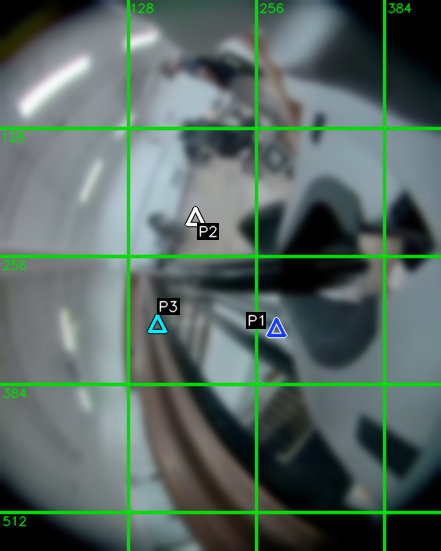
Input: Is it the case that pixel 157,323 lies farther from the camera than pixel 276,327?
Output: Nope
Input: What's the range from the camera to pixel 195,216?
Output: Around 10.1 ft.
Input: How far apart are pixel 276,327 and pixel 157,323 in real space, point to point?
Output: Around 1.2 ft.
